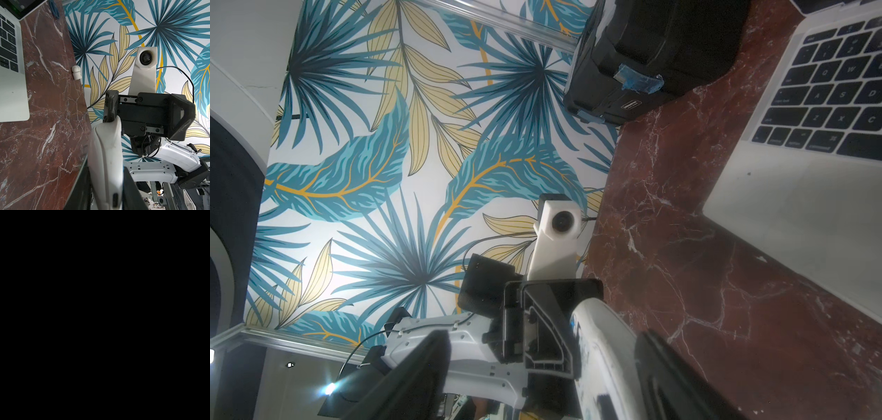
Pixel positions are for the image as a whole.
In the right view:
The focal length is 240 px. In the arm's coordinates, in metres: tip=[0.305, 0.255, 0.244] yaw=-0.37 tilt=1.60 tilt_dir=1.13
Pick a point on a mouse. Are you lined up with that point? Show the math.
Mouse: at (602, 345)
Where the gripper would land if it went straight down: (625, 363)
Gap right in the picture: about -0.008 m
Gap up in the picture: about 0.013 m
Picture right, in the arm's axes = (cos(yaw), sin(yaw)) = (cos(-0.37), sin(-0.37)) = (0.932, -0.362)
Picture up, in the arm's axes = (-sin(yaw), cos(yaw)) = (0.362, 0.932)
Move = gap right * picture right + gap up * picture up = -0.008 * (0.932, -0.362) + 0.013 * (0.362, 0.932) = (-0.003, 0.015) m
Target = tip + move = (0.305, 0.255) + (-0.003, 0.015) = (0.302, 0.270) m
Length of the move = sqrt((-0.003)^2 + 0.015^2) = 0.015 m
Lined up (within 0.02 m)? 0.015 < 0.02, so yes
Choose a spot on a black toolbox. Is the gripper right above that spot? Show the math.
Black toolbox: at (657, 47)
Where the gripper would land if it went straight down: (625, 363)
Gap right in the picture: about 0.191 m
Gap up in the picture: about 0.305 m
Picture right, in the arm's axes = (cos(yaw), sin(yaw)) = (cos(-0.37), sin(-0.37)) = (0.932, -0.362)
Picture up, in the arm's axes = (-sin(yaw), cos(yaw)) = (0.362, 0.932)
Move = gap right * picture right + gap up * picture up = 0.191 * (0.932, -0.362) + 0.305 * (0.362, 0.932) = (0.288, 0.215) m
Target = tip + move = (0.305, 0.255) + (0.288, 0.215) = (0.593, 0.470) m
Length of the move = sqrt(0.288^2 + 0.215^2) = 0.359 m
Lined up (within 0.02 m)? 0.359 >= 0.02, so no
